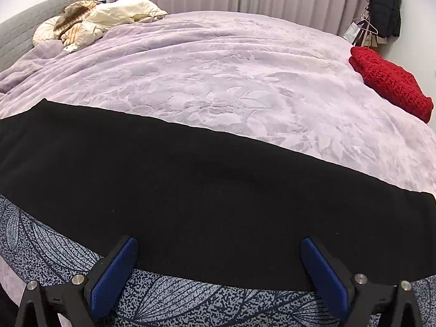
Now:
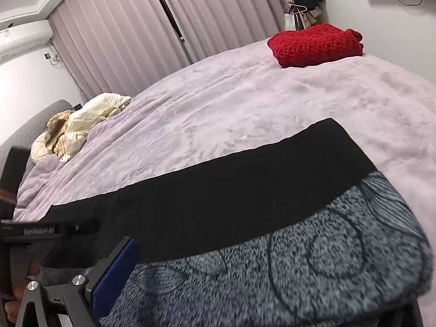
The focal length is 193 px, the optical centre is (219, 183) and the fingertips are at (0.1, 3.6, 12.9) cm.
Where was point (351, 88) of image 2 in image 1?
[424, 158]
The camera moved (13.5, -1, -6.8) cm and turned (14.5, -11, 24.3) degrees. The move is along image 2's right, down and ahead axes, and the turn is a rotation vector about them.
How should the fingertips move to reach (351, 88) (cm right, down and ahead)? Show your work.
Same point in image 1: (424, 158)
Lens distortion: too large to triangulate
Depth by eye ~ 20.1 cm
Right of the camera ~ 18.5 cm
Down from the camera ~ -13.3 cm
From the fingertips = (right, down, depth) - fingertips = (18.5, -13.3, 20.1) - (0.1, 3.6, 12.9) = (18.4, -16.9, 7.2) cm
Would the fingertips close on that exact spot? no
